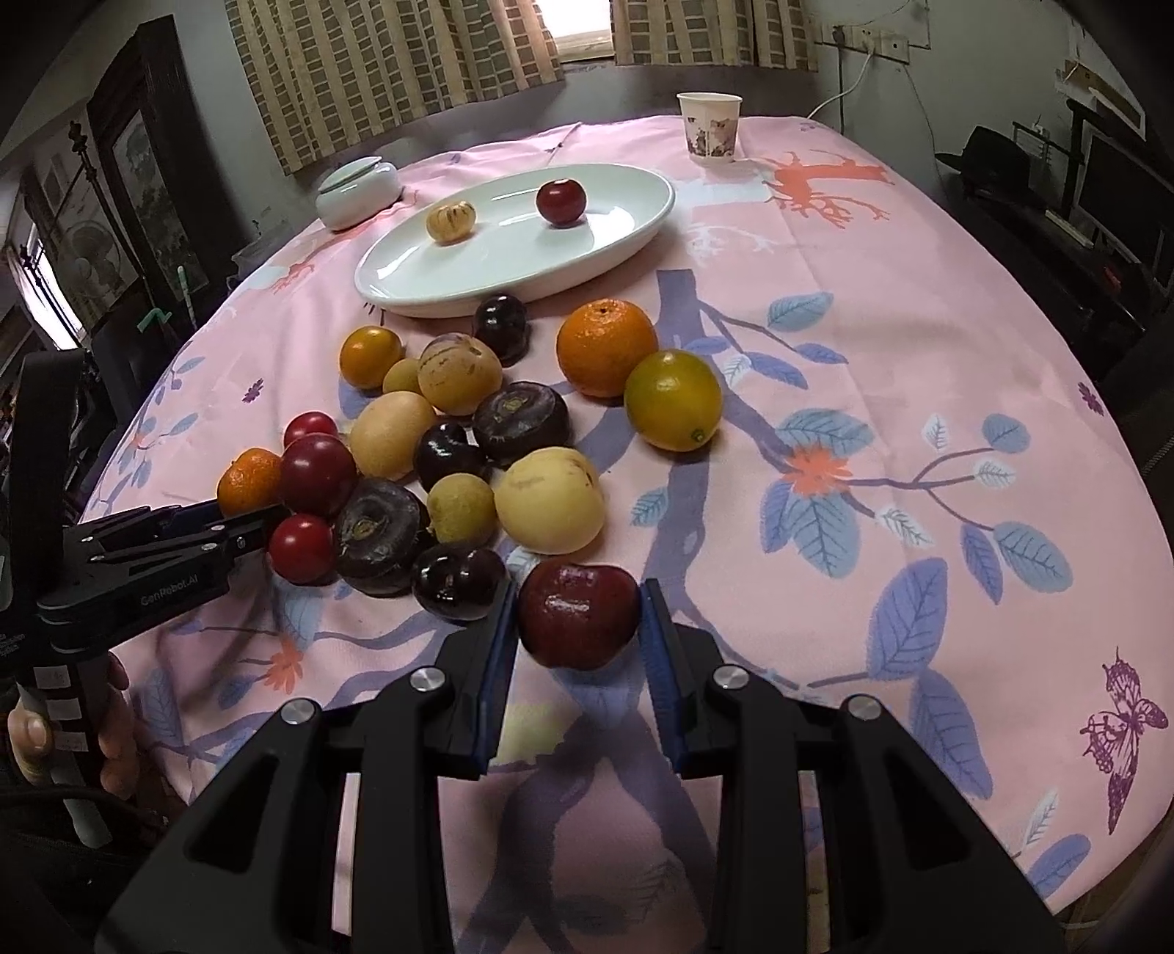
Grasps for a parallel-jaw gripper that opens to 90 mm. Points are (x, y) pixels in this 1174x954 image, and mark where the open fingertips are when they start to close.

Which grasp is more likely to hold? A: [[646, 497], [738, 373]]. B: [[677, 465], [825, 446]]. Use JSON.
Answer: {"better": "A", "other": "slips"}

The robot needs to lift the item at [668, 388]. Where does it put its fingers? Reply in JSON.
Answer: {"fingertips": [[603, 426], [746, 412]]}

